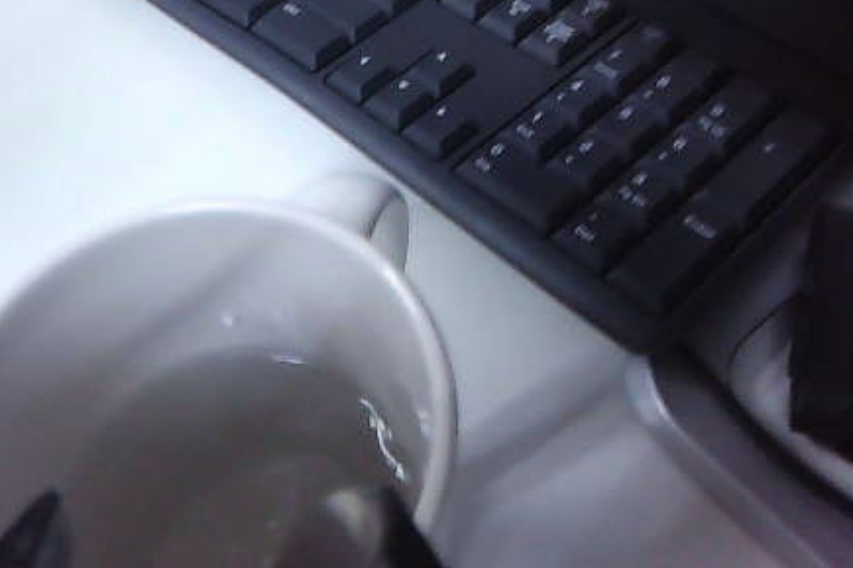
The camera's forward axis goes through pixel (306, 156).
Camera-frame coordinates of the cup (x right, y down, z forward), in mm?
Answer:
(-17, 42, 179)
